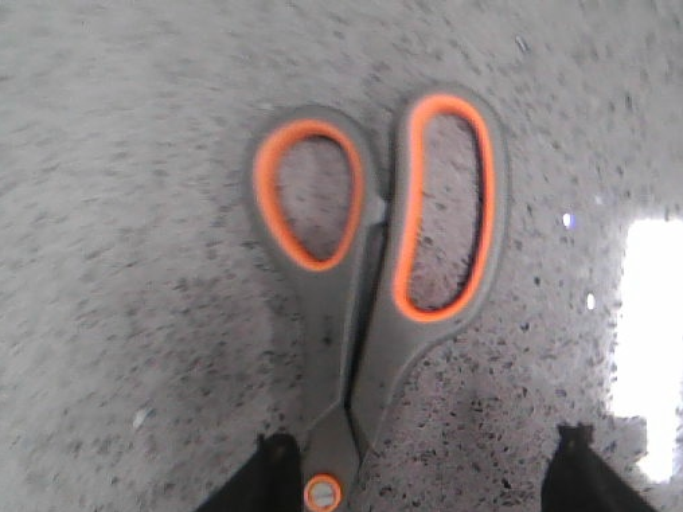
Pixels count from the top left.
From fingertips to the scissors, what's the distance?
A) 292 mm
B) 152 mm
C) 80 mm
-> C
